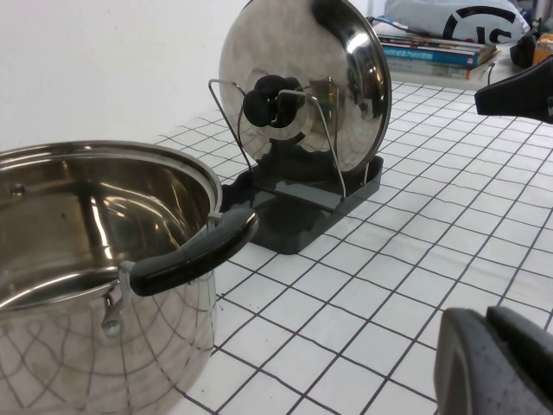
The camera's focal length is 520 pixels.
please estimate depth for the surface at 200,15
Measure in cm. Format: JSON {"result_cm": 82.4}
please estimate depth for the surface at 302,282
Measure in cm. Format: JSON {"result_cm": 48.3}
please estimate depth for the surface at 390,251
Measure in cm. Format: JSON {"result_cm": 53.1}
please estimate depth for the surface at 406,290
Measure in cm. Format: JSON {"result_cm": 47.5}
please estimate depth for the surface at 545,115
Measure in cm. Format: JSON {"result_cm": 44.2}
please estimate depth for the surface at 353,240
Measure in cm. Format: JSON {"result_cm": 54.9}
How far off is the surface at 15,321 from whoever took this picture, in cm? Format: JSON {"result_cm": 26.5}
